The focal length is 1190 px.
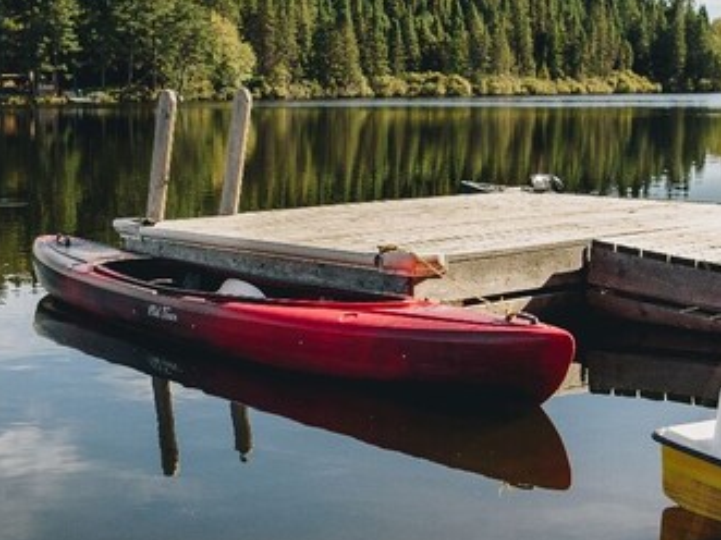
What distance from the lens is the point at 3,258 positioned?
22.0 m

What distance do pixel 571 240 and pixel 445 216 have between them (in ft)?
9.31

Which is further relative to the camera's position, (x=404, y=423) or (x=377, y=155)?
(x=377, y=155)

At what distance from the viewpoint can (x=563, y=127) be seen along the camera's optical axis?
6401 cm

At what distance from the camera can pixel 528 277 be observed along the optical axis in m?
16.3

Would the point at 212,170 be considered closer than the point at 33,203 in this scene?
No

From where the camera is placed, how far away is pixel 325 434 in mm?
11945

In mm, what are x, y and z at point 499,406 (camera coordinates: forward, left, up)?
(12815, -1448, -1419)

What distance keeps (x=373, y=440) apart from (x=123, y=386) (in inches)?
135

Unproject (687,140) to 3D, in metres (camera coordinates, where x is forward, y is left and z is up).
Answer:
(53.81, -14.40, 5.80)

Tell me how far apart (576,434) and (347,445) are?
7.85 feet

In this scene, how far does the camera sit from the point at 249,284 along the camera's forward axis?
1587 cm

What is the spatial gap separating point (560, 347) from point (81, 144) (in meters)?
37.2

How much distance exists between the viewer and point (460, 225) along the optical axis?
1805 centimetres

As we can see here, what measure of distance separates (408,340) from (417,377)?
40 centimetres

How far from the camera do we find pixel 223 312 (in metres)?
14.3

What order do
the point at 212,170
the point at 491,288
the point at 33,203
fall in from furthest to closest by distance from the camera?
the point at 212,170 > the point at 33,203 > the point at 491,288

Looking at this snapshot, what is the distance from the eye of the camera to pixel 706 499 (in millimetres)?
8981

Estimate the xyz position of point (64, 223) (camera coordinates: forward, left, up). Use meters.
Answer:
(25.68, 6.48, 1.03)

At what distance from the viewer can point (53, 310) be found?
1751cm

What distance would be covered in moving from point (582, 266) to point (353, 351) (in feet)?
16.5

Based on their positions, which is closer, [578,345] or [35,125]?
[578,345]

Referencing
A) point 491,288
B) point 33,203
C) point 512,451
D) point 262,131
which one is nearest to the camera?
point 512,451
